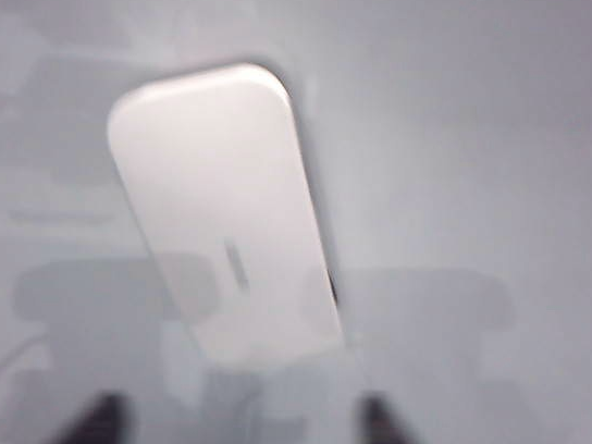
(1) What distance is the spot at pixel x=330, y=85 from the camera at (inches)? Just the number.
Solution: 6.5
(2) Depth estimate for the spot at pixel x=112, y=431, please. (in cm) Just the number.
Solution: 9.2
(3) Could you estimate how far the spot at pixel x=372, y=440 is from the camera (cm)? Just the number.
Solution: 8.9
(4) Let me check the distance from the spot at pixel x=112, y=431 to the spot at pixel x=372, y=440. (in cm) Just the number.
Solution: 4.8
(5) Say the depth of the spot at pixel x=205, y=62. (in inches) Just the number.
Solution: 6.3
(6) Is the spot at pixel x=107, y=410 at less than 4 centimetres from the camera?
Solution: no
